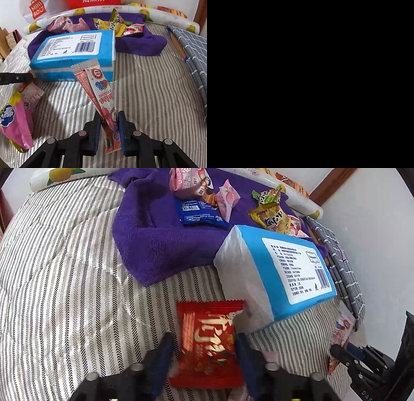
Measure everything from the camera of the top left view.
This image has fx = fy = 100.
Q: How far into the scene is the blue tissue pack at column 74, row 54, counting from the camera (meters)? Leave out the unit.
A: 0.148
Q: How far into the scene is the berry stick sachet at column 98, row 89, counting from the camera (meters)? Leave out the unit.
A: 0.111
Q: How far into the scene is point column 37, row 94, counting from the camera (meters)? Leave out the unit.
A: 0.165
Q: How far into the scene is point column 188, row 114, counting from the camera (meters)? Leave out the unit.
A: 0.132
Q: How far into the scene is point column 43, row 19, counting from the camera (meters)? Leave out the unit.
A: 0.343
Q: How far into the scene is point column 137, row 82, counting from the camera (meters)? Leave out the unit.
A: 0.181
